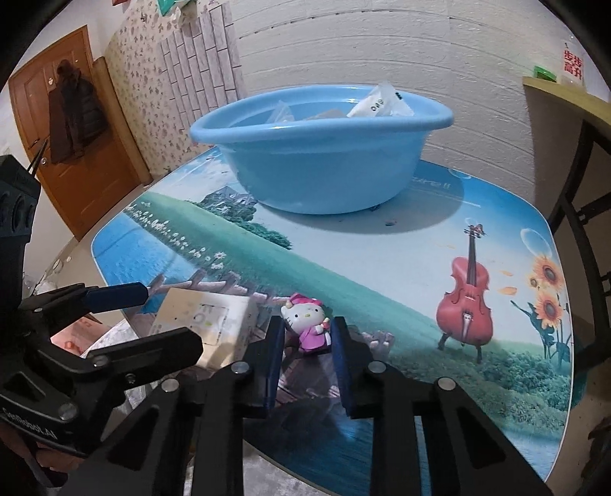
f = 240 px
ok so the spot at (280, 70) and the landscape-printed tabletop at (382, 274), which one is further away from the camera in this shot the spot at (280, 70)
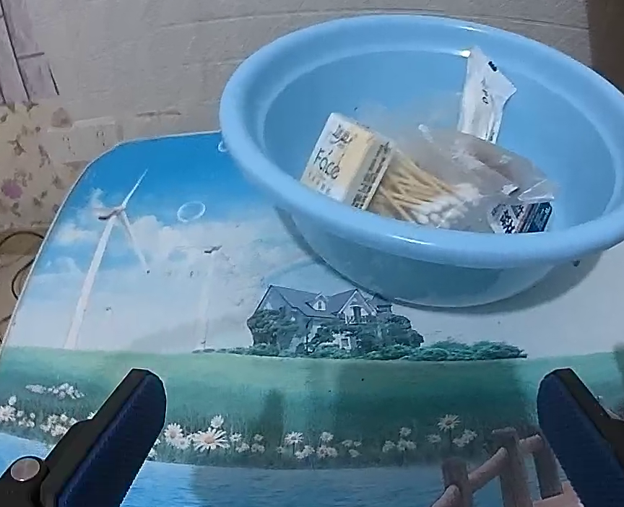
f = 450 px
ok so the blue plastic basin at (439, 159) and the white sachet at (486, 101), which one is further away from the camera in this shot the white sachet
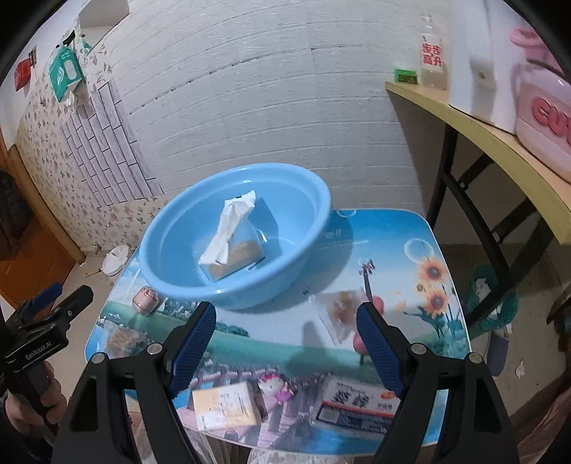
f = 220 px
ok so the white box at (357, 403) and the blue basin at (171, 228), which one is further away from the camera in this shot the blue basin
